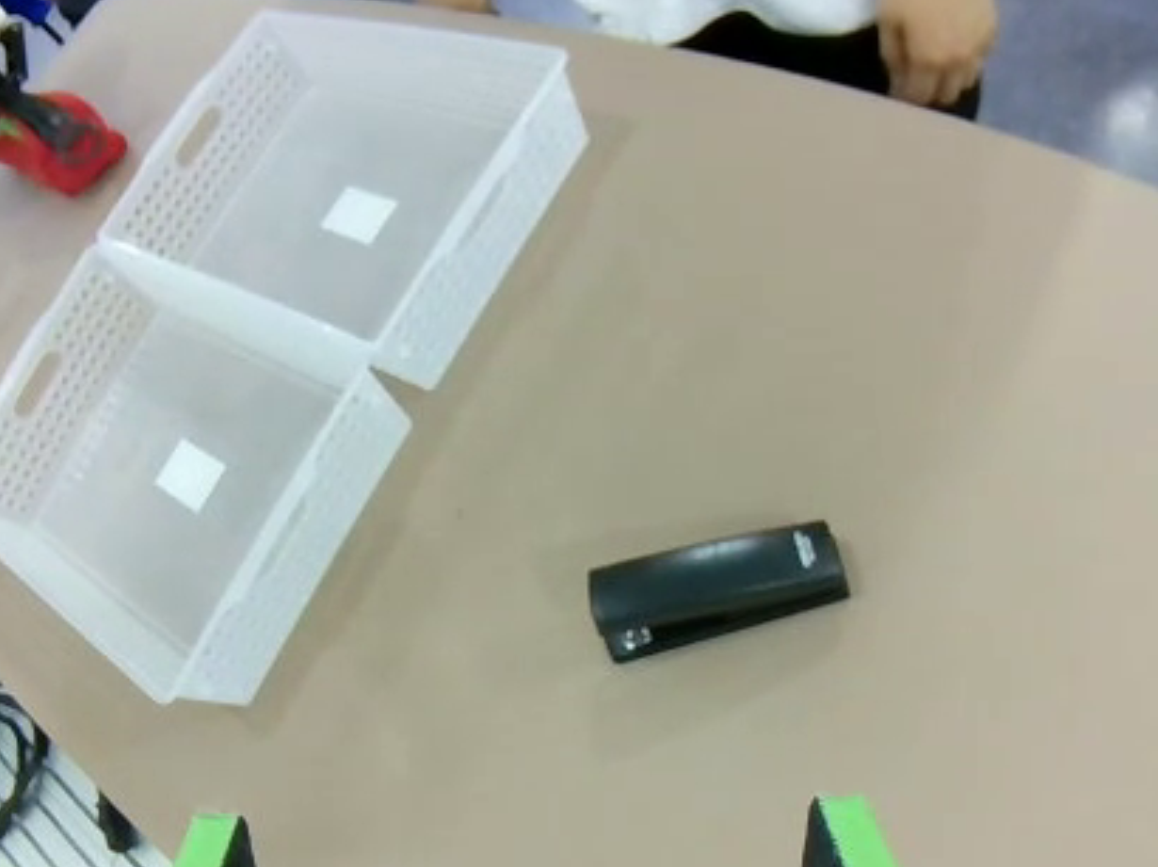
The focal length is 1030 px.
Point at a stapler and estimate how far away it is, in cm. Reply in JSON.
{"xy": [718, 591], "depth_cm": 45.0}
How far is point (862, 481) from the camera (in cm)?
48.0
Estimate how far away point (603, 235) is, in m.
0.59
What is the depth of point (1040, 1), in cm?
153.0
